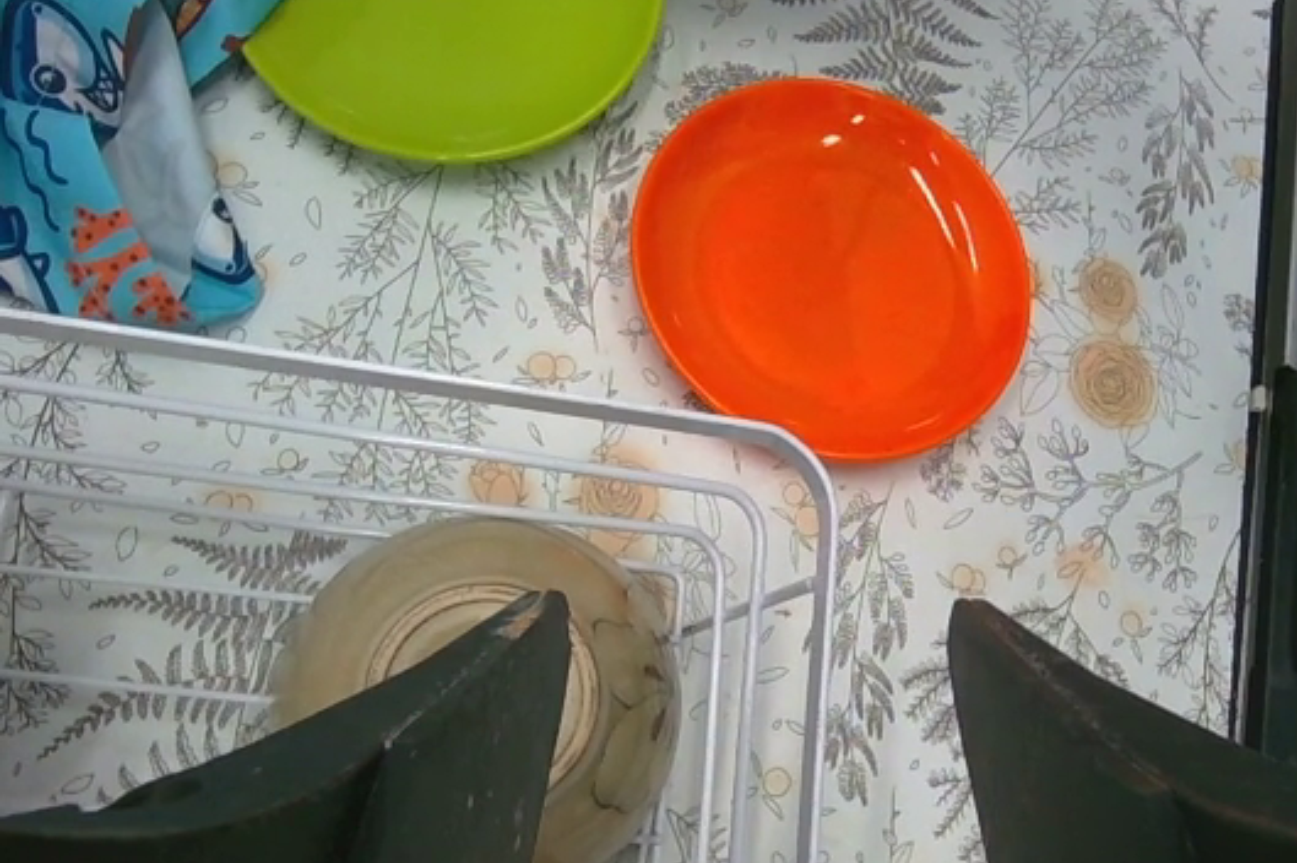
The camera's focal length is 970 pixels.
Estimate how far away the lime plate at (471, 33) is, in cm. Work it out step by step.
True span ≈ 13.6 cm
Edge pixels: (256, 33), (655, 33)
Span in pixels = 655 - 256 = 399 px
Depth = focal length · true span / span in pixels = 970 · 13.6 / 399 = 33.1 cm
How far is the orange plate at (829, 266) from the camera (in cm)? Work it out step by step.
True span ≈ 15.1 cm
Edge pixels: (642, 182), (1021, 349)
Span in pixels = √((1021 - 642)² + (349 - 182)²) = 414 px
Depth = focal length · true span / span in pixels = 970 · 15.1 / 414 = 35.4 cm
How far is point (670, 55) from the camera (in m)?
0.373
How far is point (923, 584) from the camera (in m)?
0.344
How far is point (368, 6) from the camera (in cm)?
34.4
